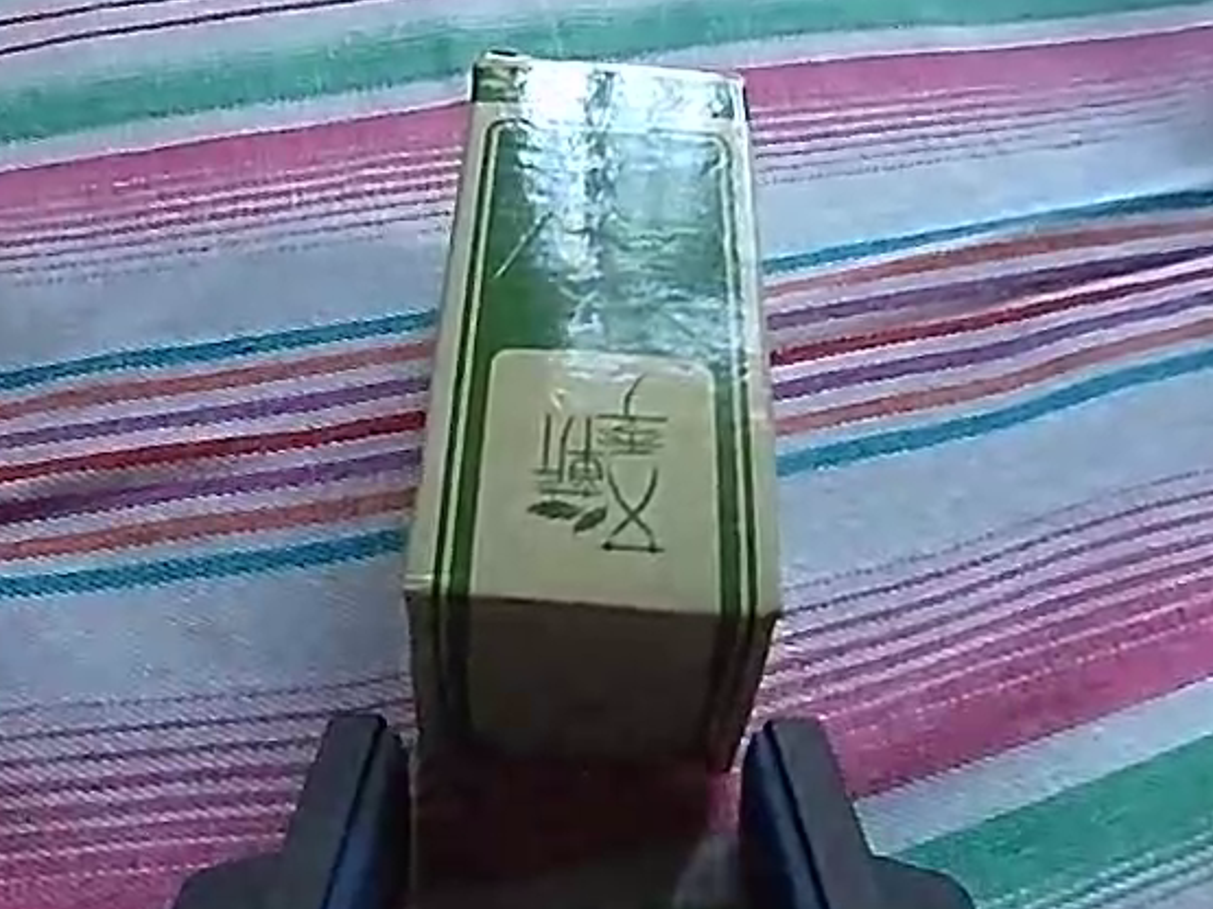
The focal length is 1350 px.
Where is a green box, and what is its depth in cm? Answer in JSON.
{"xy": [595, 556], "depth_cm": 10.0}
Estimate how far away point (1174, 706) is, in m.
0.128
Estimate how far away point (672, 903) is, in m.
0.115
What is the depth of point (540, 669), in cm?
10.5
